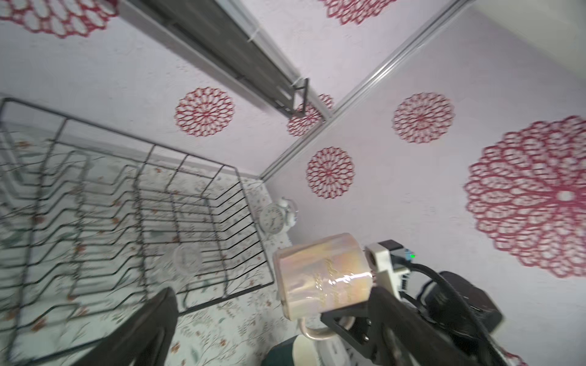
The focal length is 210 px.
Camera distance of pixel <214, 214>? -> 62.2 cm
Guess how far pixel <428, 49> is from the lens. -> 71.5 cm
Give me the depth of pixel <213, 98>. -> 57.0 cm
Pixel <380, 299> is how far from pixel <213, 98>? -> 59.3 cm
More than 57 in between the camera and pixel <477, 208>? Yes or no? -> no
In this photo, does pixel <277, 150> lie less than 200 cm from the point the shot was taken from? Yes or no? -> yes
